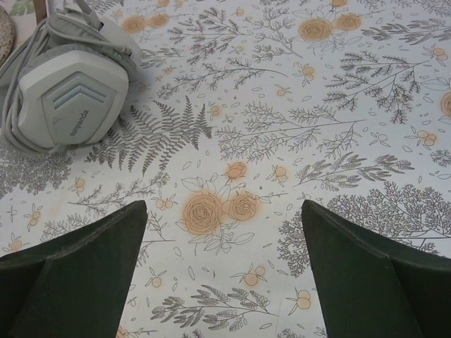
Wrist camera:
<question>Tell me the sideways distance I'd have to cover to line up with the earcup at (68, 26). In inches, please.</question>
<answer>6.3 in left</answer>
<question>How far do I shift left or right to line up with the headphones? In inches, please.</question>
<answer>5.9 in left</answer>
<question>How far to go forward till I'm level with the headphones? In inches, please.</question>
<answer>5.9 in</answer>
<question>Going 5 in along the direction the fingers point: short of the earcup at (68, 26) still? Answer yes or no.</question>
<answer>yes</answer>
